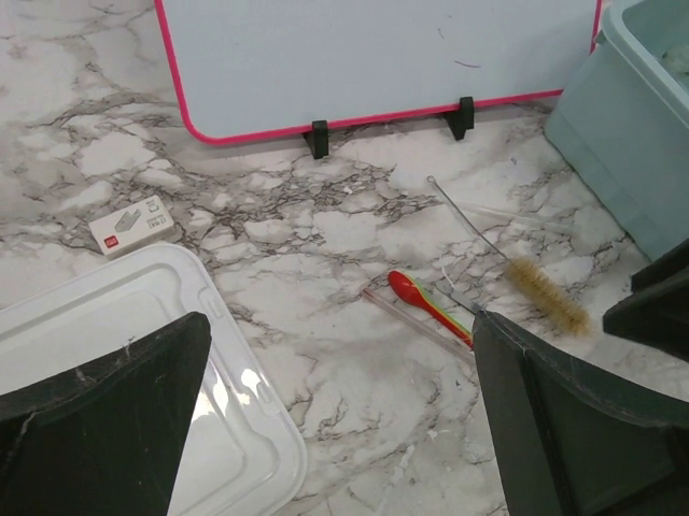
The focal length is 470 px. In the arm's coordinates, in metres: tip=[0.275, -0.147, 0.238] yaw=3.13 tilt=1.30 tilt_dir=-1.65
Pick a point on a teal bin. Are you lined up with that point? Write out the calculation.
Teal bin: at (658, 161)
Where the gripper would land if lowered straight down: (288, 406)
Error right in the picture ≈ 0.301 m
Error up in the picture ≈ 0.199 m
Picture right, in the arm's axes = (cos(yaw), sin(yaw)) = (cos(3.13), sin(3.13)) = (-1.000, 0.012)
Picture up, in the arm's axes = (-sin(yaw), cos(yaw)) = (-0.012, -1.000)
Move = error right × picture right + error up × picture up = 0.301 × (-1.000, 0.012) + 0.199 × (-0.012, -1.000) = (-0.303, -0.195) m
Target = tip + move = (0.275, -0.147) + (-0.303, -0.195) = (-0.028, -0.342) m
Distance to move = √((-0.303)² + (-0.195)²) = 0.360 m
Lined up (within 0.02 m)? 0.360 ≥ 0.02, so no
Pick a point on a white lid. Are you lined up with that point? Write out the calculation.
White lid: at (242, 467)
Where the gripper would land if lowered straight down: (288, 406)
Error right in the picture ≈ -0.029 m
Error up in the picture ≈ -0.040 m
Picture right, in the arm's axes = (cos(yaw), sin(yaw)) = (cos(3.13), sin(3.13)) = (-1.000, 0.012)
Picture up, in the arm's axes = (-sin(yaw), cos(yaw)) = (-0.012, -1.000)
Move = error right × picture right + error up × picture up = -0.029 × (-1.000, 0.012) + (-0.040) × (-0.012, -1.000) = (0.029, 0.040) m
Target = tip + move = (0.275, -0.147) + (0.029, 0.040) = (0.304, -0.107) m
Distance to move = √(0.029² + 0.040²) = 0.049 m
Lined up (within 0.02 m)? 0.049 ≥ 0.02, so no
